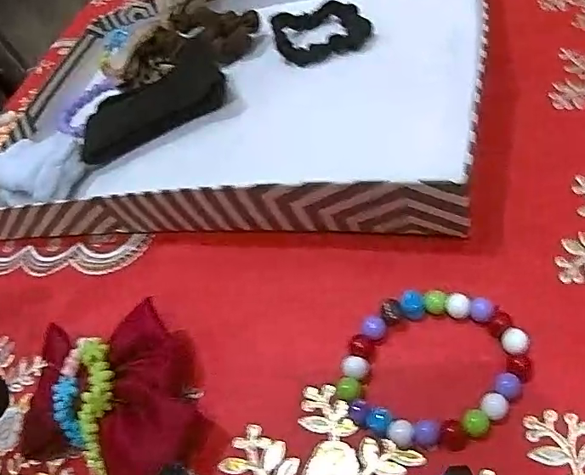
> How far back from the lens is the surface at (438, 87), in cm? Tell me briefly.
Close to 27.6 cm.
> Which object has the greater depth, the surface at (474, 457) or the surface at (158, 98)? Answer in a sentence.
The surface at (158, 98) is further away.
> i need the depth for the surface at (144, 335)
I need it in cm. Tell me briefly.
21.1 cm or so.
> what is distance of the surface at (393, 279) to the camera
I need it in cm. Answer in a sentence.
Its depth is about 21.8 cm.
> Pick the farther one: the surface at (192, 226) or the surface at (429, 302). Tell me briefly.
Looks like the surface at (192, 226).
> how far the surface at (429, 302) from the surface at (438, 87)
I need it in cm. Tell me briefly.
Best guess: 13.7 cm.
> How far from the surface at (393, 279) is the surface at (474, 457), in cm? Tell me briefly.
8.2 cm
